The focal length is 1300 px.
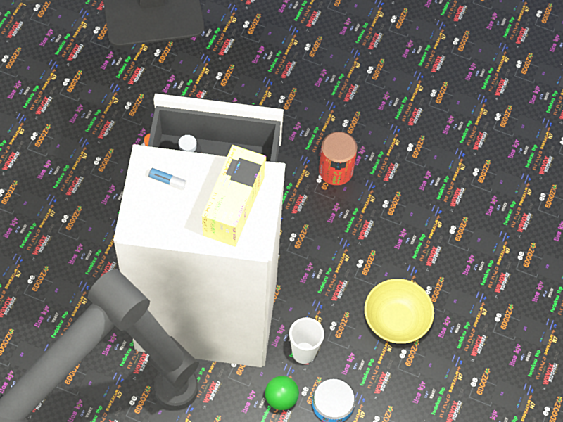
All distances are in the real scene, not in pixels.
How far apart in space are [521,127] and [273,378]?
2.700ft

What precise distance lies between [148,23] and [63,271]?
0.635 metres

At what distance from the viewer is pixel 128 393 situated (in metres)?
2.575

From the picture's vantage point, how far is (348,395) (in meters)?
2.551

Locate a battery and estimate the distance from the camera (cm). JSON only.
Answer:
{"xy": [167, 178], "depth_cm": 219.9}

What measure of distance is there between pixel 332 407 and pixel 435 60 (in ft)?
2.871

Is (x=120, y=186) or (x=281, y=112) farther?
(x=120, y=186)

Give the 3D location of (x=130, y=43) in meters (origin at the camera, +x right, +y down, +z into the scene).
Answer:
(-0.341, -0.380, 2.938)

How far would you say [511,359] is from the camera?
2634 millimetres

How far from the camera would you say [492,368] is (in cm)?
262.4

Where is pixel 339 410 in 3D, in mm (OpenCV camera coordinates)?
(113, 390, 2537)

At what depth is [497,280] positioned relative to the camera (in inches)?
106.79

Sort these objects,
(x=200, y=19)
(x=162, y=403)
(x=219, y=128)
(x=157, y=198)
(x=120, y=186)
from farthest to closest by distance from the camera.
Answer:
(x=200, y=19) > (x=120, y=186) > (x=162, y=403) > (x=219, y=128) > (x=157, y=198)

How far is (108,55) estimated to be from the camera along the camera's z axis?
2.932 meters

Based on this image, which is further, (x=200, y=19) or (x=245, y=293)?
(x=200, y=19)

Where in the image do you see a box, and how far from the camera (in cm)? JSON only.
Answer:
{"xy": [233, 196], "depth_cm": 211.9}

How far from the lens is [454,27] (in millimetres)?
2998

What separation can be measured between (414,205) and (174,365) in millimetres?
700

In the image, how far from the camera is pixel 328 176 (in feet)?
9.100
